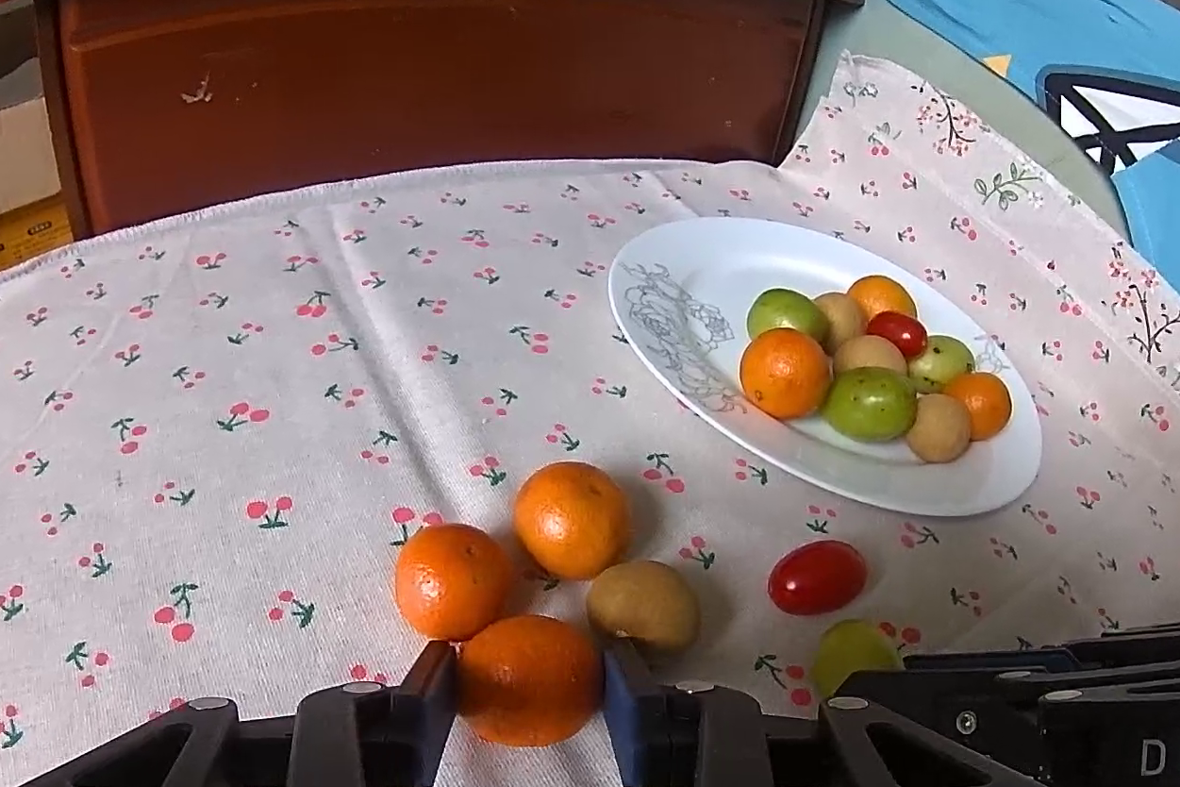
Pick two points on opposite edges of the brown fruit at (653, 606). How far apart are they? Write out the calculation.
Actual size ~ 2.8 cm
Endpoints: (591, 584), (699, 622)
Size in the image = sqrt((699 - 591)**2 + (622 - 584)**2) = 114 px
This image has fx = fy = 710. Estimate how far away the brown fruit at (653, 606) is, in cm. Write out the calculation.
Distance from the camera = focal length * actual size / size in the image = 710 * 2.8 / 114 = 17.4 cm
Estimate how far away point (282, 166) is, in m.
0.31
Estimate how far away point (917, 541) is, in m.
0.22
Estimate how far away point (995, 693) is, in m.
0.11
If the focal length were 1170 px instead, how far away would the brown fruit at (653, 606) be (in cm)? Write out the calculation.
Distance from the camera = focal length * actual size / size in the image = 1170 * 2.8 / 114 = 28.7 cm
